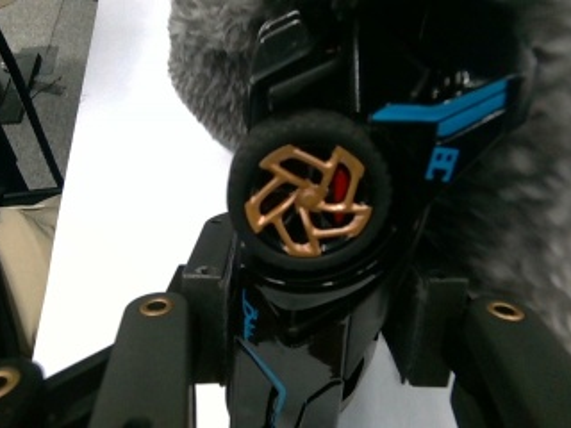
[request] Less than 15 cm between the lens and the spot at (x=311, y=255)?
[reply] Yep.
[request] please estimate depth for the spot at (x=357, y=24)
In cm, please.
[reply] 5.9 cm.
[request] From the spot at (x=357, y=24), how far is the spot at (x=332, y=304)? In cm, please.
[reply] 4.8 cm.
